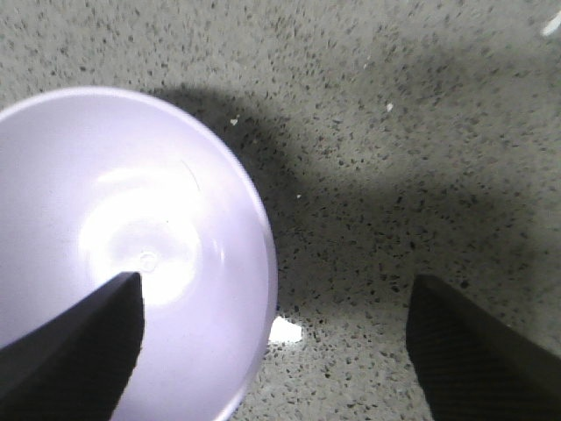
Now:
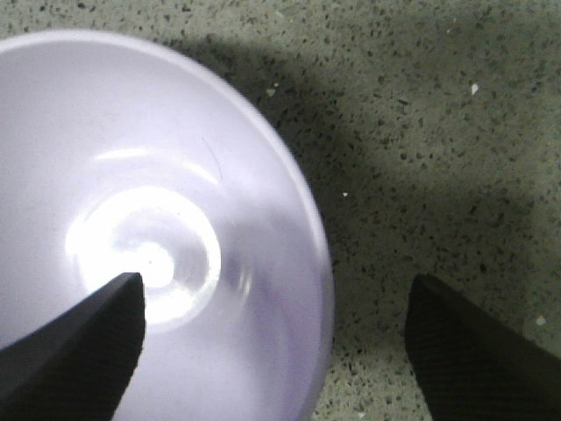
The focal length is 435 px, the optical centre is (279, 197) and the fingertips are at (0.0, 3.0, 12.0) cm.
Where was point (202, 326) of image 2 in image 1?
[189, 308]
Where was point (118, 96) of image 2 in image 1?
[113, 132]
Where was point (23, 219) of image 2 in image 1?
[44, 234]
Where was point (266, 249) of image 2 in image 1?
[234, 241]
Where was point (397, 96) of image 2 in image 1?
[331, 117]
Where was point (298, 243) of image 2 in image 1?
[255, 234]
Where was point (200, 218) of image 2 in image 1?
[184, 222]
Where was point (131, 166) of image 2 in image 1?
[127, 185]
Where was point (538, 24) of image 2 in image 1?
[433, 54]
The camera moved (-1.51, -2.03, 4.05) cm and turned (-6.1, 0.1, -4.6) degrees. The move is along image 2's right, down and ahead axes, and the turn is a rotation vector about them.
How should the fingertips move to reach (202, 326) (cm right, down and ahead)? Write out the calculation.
In image 1: (189, 308)
Lens distortion: small
Corrected for the turn = (189, 308) rotated by (6.1, -0.1, 4.6) degrees = (183, 252)
Shift in y = 252 - 326 = -74 px
Pixels from centre = 252 - 197 = 55 px
Depth = (focal length · move down - pixels from centre · move ahead) / shift = (435 · (-2.03) - 55 · 4.05) / (-74) = (-883.05 - 222.75) / (-74) = -1105.8 / (-74) = 14.9 cm
Right of the camera = (x - centre x) · depth / focal length = (202 - 279) · 14.9 / 435 = -2.6 cm
Down from the camera = (y - centre y) · depth / focal length = (326 - 197) · 14.9 / 435 = 4.4 cm
From the fingertips = (right, down, depth) - fingertips = (-2.6, 4.4, 14.9) - (0.0, 3.0, 12.0) = (-2.6, 1.4, 2.9) cm
Between the fingers? no
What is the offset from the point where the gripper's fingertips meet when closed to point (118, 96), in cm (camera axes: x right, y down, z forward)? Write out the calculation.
In image 1: (113, 132)
Lens distortion: small
Corrected for the turn = (113, 132) rotated by (6.1, -0.1, 4.6) degrees = (116, 70)
Shift in y = 70 - 96 = -26 px
Pixels from centre = 70 - 197 = -127 px
Depth = (focal length · move down - pixels from centre · move ahead) / shift = (435 · (-2.03) - (-127) · 4.05) / (-26) = (-883.05 - (-514.35)) / (-26) = -368.7 / (-26) = 14.2 cm
Right of the camera = (x - centre x) · depth / focal length = (118 - 279) · 14.2 / 435 = -5.3 cm
Down from the camera = (y - centre y) · depth / focal length = (96 - 197) · 14.2 / 435 = -3.3 cm
From the fingertips = (right, down, depth) - fingertips = (-5.3, -3.3, 14.2) - (0.0, 3.0, 12.0) = (-5.3, -6.3, 2.2) cm
Between the fingers? no
